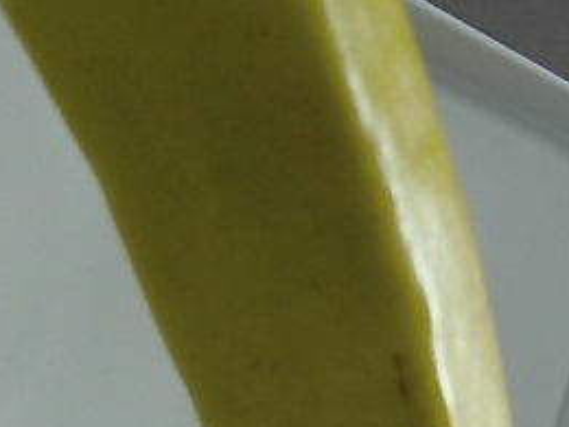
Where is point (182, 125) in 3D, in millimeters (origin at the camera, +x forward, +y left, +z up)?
(107, 10, 9)

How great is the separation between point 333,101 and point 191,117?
0.015 meters

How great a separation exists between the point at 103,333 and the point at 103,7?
13.1cm

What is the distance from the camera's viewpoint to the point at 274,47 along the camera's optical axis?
0.339 feet

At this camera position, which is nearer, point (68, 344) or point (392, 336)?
point (392, 336)

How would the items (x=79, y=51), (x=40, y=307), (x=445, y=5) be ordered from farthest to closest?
(x=445, y=5) > (x=40, y=307) > (x=79, y=51)

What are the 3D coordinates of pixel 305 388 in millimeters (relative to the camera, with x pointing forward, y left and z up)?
(115, -2, -20)

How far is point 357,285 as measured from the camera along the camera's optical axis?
0.363ft

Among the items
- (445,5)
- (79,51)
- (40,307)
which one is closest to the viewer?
(79,51)

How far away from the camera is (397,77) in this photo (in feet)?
0.362

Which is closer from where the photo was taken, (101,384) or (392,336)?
(392,336)

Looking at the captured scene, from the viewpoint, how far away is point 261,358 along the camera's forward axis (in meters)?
0.115

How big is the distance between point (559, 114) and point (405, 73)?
0.169m

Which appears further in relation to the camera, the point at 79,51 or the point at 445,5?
the point at 445,5

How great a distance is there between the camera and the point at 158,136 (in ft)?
0.353

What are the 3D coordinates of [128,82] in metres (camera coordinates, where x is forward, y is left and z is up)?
(0.106, 0.016, 0.013)

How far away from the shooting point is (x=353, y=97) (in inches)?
4.16

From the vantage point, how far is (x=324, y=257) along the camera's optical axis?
0.110m

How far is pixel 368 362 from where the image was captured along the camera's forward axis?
0.367 ft

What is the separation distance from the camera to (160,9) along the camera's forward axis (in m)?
0.103

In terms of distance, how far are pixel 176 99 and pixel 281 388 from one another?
34 mm
